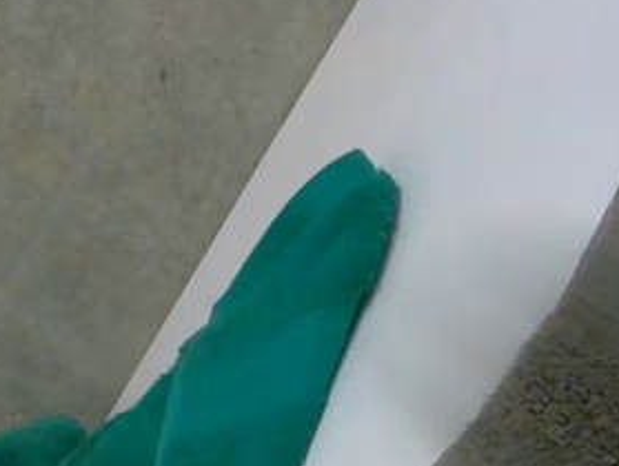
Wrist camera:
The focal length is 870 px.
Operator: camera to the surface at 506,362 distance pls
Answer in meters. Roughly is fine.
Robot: approximately 0.30 m
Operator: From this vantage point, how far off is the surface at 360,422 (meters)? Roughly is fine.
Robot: approximately 0.36 m
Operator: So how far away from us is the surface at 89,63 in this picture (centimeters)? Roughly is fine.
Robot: approximately 63 cm
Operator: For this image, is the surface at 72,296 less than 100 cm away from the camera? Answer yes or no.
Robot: yes
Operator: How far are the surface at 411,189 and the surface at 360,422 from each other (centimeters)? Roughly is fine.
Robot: approximately 12 cm
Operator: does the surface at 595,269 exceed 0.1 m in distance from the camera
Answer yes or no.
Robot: yes
